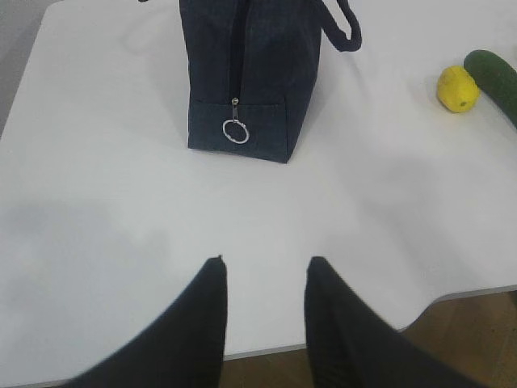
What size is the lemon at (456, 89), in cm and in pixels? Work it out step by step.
True span ≈ 6.0 cm
Edges: (442, 72), (471, 107)
Span in pixels = √((471 - 442)² + (107 - 72)²) = 45 px
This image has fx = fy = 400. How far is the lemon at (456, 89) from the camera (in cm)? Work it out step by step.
Depth = focal length × true span / span in pixels = 400 × 6.0 / 45 = 53.3 cm
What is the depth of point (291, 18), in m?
0.360
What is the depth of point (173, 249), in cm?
38.4
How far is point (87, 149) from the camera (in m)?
0.455
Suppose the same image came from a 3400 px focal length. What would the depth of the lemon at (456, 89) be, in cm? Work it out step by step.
Depth = focal length × true span / span in pixels = 3400 × 6.0 / 45 = 453.3 cm
